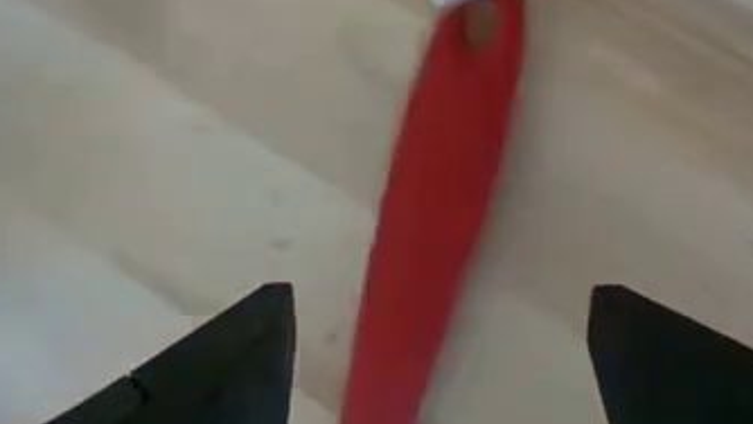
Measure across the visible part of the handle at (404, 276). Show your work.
True span ≈ 2.1 cm
Edge pixels: (368, 267), (460, 290)
Span in the image = √((460 - 368)² + (290 - 267)²) = 95 px
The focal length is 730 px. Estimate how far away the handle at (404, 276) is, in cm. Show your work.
Distance from the camera = focal length · true span / span in the image = 730 · 2.1 / 95 = 16.1 cm
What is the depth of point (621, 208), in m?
0.16
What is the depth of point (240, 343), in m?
0.08
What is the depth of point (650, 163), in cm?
15.9
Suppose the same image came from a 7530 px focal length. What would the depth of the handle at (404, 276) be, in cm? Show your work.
Distance from the camera = focal length · true span / span in the image = 7530 · 2.1 / 95 = 166.5 cm
